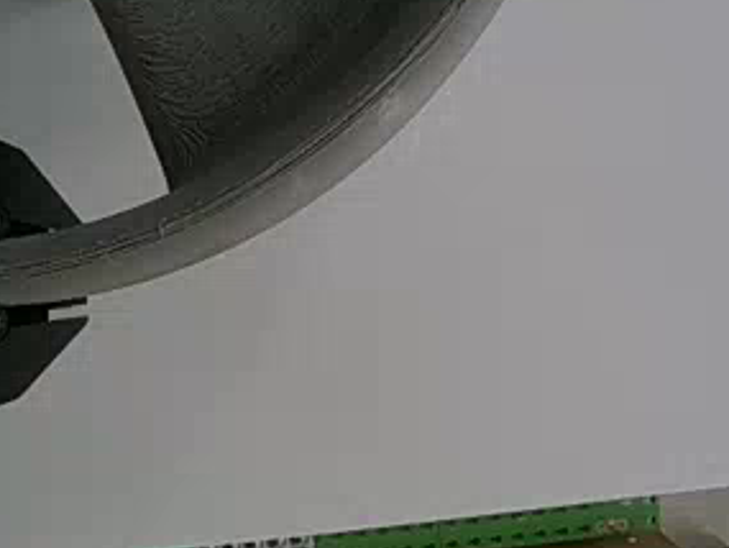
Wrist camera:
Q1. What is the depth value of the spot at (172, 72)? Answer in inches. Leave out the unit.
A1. 4.8

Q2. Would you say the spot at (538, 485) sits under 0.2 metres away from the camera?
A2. No.

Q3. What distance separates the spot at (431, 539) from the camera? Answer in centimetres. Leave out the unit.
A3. 122.3

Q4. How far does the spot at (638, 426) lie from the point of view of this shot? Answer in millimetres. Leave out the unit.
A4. 284

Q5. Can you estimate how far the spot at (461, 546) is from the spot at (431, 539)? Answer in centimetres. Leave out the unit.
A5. 7.1

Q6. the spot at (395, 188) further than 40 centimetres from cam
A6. No.

